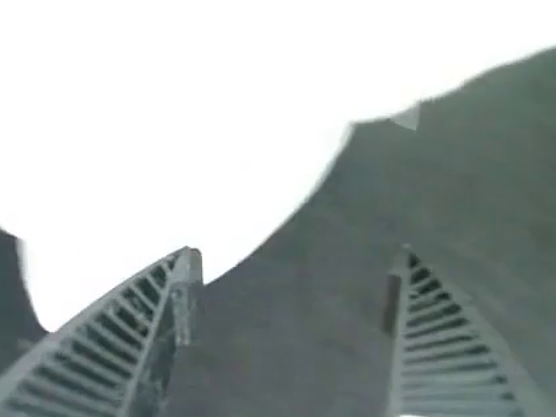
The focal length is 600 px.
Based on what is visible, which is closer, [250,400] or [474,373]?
[474,373]

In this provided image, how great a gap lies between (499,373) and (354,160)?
0.289ft

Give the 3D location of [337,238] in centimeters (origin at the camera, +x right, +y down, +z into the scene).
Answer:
(1.7, 0.8, 17.4)

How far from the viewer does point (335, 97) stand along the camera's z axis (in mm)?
164

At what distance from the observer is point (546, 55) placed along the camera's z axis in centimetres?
17.6

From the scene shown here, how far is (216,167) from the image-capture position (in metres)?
0.16

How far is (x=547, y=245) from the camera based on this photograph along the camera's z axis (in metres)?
0.18

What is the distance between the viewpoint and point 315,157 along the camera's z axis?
6.58 inches

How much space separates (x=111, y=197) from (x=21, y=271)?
1.38 inches

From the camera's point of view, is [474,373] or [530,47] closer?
[474,373]

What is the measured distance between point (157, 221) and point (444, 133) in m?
0.08

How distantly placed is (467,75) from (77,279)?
0.12 metres

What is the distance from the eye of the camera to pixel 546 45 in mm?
177

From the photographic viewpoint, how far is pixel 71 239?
0.16 metres

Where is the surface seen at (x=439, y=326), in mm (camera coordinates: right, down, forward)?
(27, 20, 106)

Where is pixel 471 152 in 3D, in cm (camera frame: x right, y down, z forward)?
(5.4, -1.6, 17.5)

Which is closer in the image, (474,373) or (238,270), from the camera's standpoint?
(474,373)

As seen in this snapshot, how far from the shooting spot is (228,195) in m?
0.16

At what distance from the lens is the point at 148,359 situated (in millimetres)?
100

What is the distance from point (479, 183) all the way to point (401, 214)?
0.02m

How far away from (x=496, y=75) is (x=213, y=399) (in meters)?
0.12
